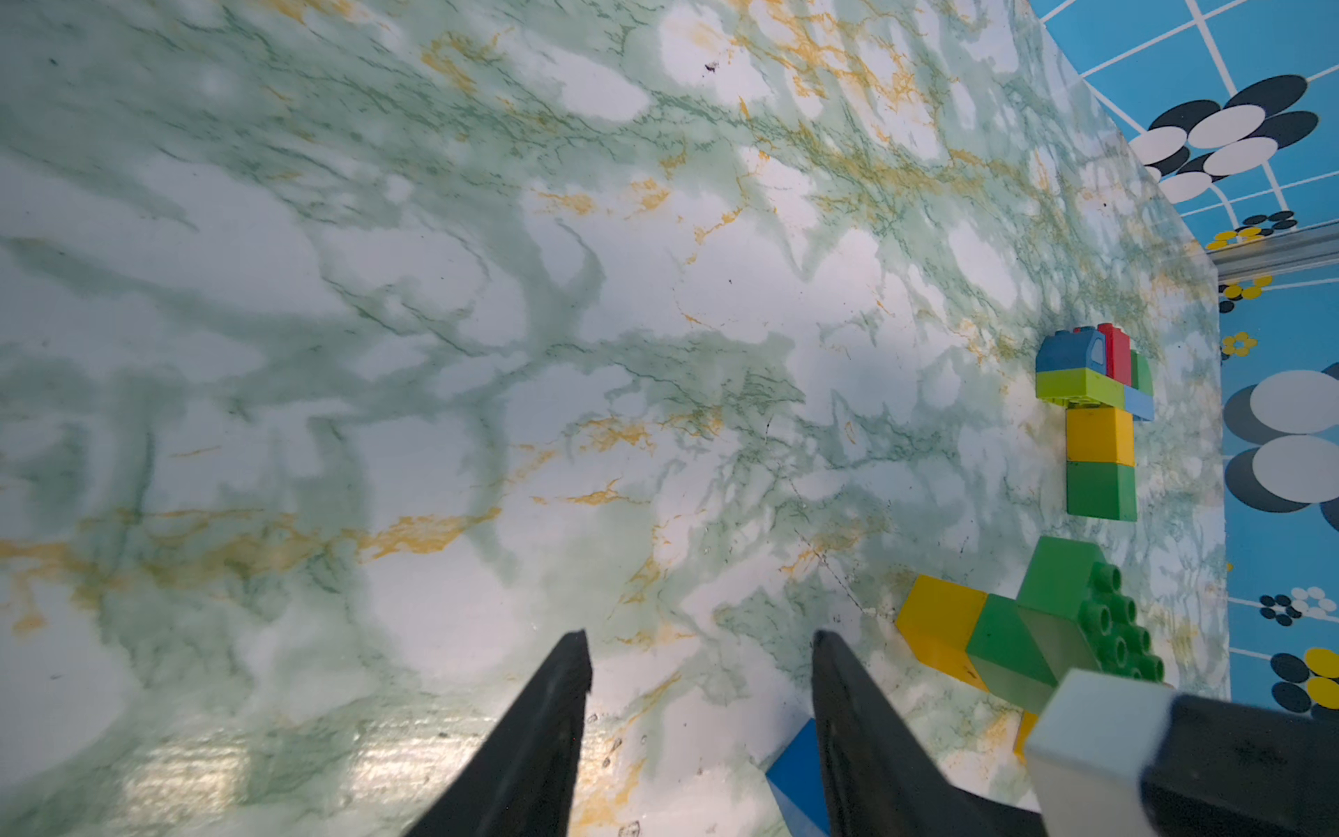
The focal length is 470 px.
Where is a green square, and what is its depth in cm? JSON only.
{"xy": [1099, 483], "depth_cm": 34.9}
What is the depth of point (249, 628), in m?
0.125
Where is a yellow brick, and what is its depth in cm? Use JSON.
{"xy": [941, 612], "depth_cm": 24.2}
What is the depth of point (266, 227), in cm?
13.2
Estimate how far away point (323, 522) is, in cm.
13.4
